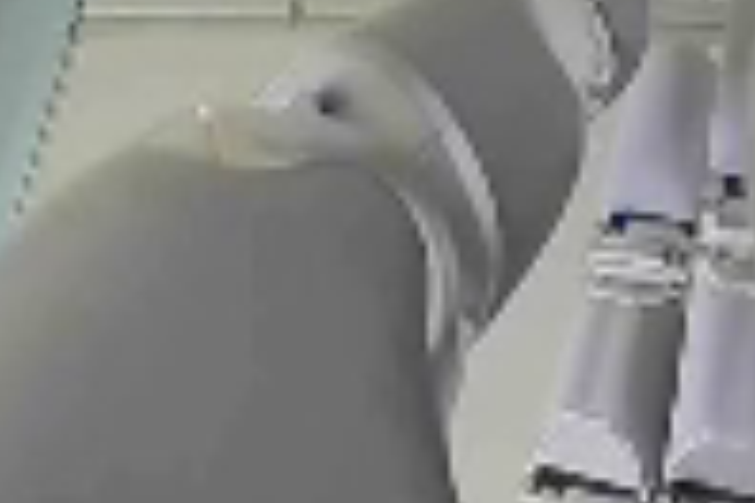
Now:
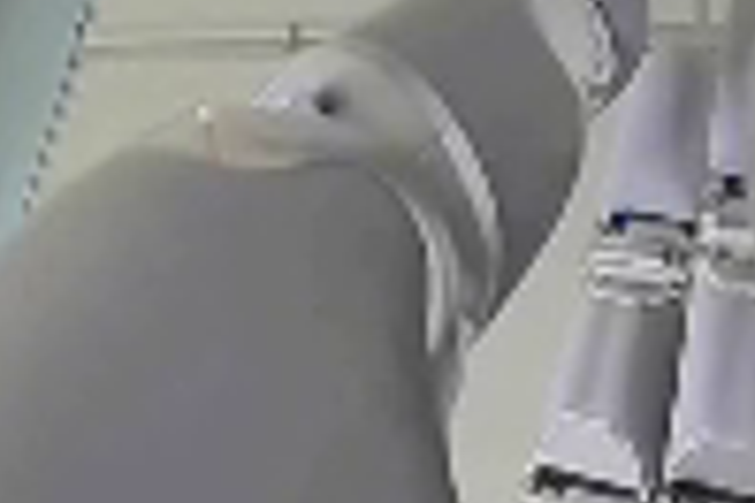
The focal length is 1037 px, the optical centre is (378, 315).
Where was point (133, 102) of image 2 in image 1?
[134, 80]
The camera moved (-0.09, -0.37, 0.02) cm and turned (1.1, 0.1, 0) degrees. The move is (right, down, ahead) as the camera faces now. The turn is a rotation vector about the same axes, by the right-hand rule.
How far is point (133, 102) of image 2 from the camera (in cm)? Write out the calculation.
In image 1: (134, 80)
Lens distortion: too large to triangulate
Depth by eye: about 129.9 cm
